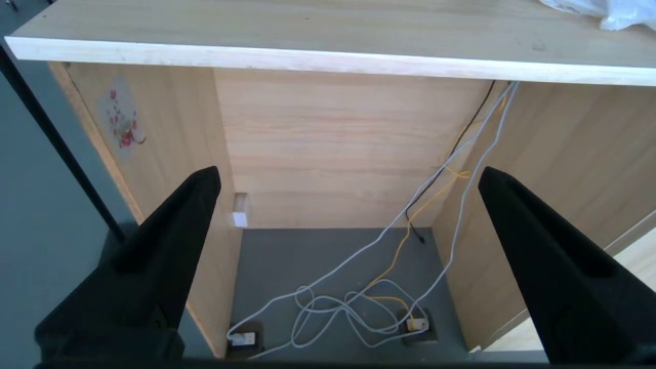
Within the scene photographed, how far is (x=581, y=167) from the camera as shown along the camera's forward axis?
671 millimetres

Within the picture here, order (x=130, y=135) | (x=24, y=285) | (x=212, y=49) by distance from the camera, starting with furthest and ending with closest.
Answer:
(x=24, y=285), (x=130, y=135), (x=212, y=49)

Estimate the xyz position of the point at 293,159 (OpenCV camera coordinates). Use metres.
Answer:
(-0.103, -0.101, 1.039)

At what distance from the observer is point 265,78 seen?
2.742 ft

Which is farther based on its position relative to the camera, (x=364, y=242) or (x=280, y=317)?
(x=364, y=242)

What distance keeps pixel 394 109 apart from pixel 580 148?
43.7cm

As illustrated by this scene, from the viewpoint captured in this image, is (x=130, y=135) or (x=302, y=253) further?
(x=302, y=253)

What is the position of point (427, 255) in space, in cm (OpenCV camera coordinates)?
(37.8, 23.8, 126.2)

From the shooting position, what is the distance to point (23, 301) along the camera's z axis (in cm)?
103.2

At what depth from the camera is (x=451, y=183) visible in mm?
1160

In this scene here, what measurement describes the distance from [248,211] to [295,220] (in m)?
0.208

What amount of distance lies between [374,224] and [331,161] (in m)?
0.386

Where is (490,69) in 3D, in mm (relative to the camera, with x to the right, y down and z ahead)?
(158, -119, 322)

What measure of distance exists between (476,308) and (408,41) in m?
0.957

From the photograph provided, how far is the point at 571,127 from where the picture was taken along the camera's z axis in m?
0.692

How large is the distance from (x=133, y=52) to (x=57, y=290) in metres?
1.098

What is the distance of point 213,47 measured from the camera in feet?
0.950

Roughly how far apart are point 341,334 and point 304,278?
0.220 m

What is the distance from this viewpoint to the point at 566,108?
705 millimetres

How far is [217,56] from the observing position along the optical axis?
0.967 feet

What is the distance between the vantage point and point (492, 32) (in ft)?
1.110

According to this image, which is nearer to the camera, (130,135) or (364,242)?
(130,135)

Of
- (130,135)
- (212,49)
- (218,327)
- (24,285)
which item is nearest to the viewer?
(212,49)
